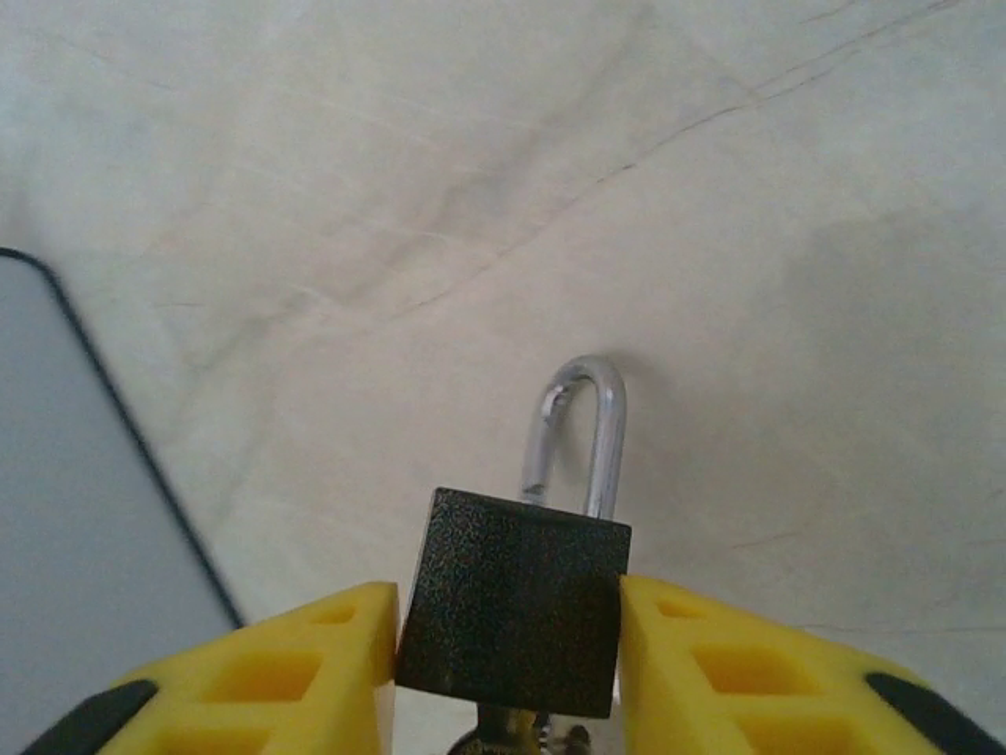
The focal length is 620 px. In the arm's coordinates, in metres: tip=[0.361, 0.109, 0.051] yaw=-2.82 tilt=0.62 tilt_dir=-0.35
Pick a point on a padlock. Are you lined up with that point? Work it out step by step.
Padlock: at (527, 567)
Going straight down, the gripper lands at: (505, 612)
Gap right in the image ~ 0.005 m
Gap up in the image ~ 0.008 m
Image right, in the arm's axes = (cos(yaw), sin(yaw)) = (cos(-2.82), sin(-2.82)) = (-0.949, -0.316)
Image up, in the arm's axes = (-sin(yaw), cos(yaw)) = (0.316, -0.949)
Move = gap right * image right + gap up * image up = 0.005 * (-0.949, -0.316) + 0.008 * (0.316, -0.949) = (-0.002, -0.009) m
Target = tip + move = (0.361, 0.109) + (-0.002, -0.009) = (0.359, 0.100) m
Length of the move = sqrt((-0.002)**2 + (-0.009)**2) = 0.009 m
Lined up (within 0.02 m)? 0.009 < 0.02, so yes
